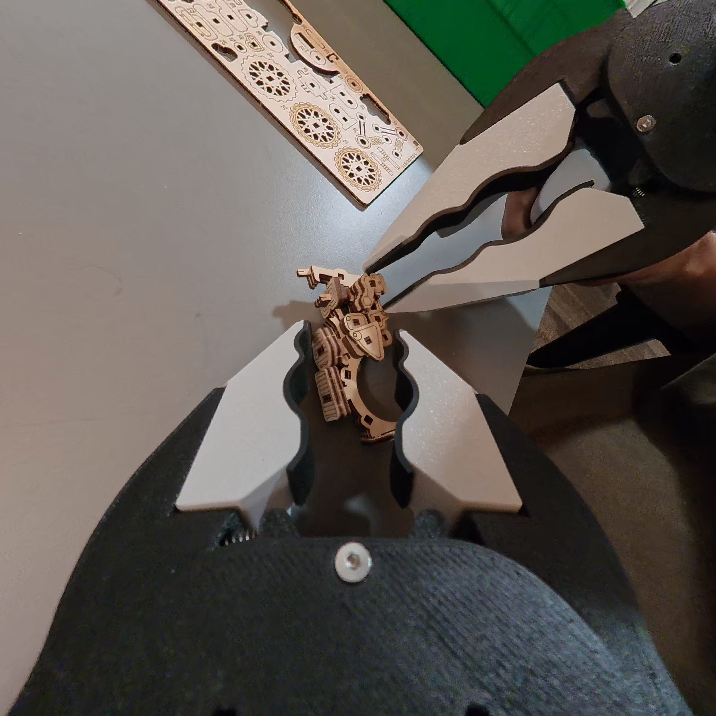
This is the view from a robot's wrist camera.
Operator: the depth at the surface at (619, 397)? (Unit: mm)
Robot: Around 236 millimetres
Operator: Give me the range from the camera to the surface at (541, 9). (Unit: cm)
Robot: Around 23.0 centimetres
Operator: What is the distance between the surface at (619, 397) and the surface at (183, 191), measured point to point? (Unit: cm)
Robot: Around 32.4 centimetres
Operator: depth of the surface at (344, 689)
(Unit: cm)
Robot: Around 3.8 centimetres
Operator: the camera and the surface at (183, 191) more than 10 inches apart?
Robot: No
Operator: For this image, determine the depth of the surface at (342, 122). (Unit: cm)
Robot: Around 20.2 centimetres
